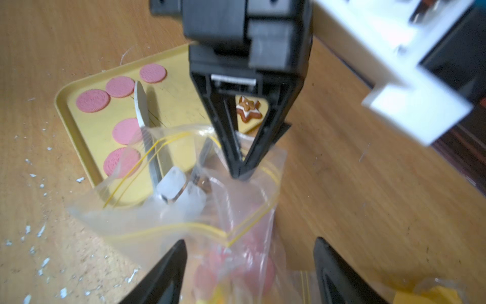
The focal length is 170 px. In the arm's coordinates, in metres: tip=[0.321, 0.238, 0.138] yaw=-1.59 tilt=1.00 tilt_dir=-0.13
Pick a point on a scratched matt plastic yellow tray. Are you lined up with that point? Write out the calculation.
Scratched matt plastic yellow tray: at (176, 108)
Going straight down, the gripper lands at: (229, 252)
Gap right in the image ≈ -0.101 m
Gap up in the image ≈ 0.195 m
Image right, in the arm's axes = (cos(yaw), sin(yaw)) = (cos(-1.59), sin(-1.59)) = (-0.019, -1.000)
Image up, in the arm's axes = (-sin(yaw), cos(yaw)) = (1.000, -0.019)
Move = gap right * image right + gap up * image up = -0.101 * (-0.019, -1.000) + 0.195 * (1.000, -0.019) = (0.197, 0.097) m
Goal = tip + move = (0.321, 0.238) + (0.197, 0.097) = (0.518, 0.335) m
Length of the move = sqrt(0.197^2 + 0.097^2) = 0.220 m
Lined up (within 0.02 m)? 0.220 >= 0.02, so no
